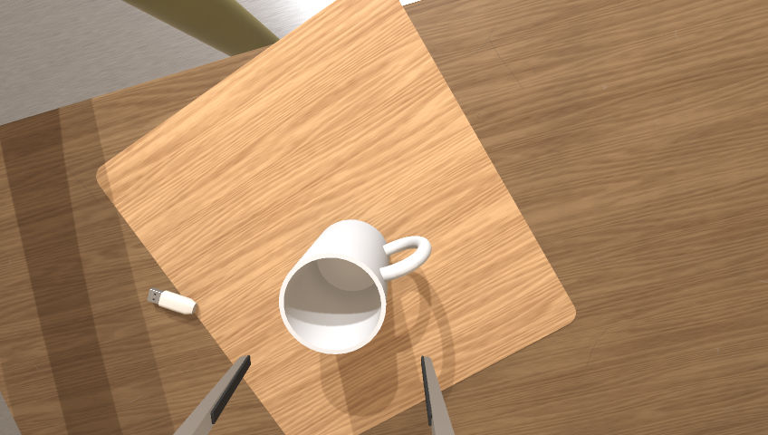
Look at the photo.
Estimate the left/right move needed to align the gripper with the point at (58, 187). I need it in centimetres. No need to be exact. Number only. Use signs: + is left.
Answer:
+27
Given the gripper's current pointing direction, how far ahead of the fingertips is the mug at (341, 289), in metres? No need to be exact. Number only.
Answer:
0.18
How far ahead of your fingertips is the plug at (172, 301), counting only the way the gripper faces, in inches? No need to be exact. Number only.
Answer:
7
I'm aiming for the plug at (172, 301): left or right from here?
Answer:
left
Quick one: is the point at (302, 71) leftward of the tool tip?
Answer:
yep
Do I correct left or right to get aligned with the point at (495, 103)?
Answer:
right
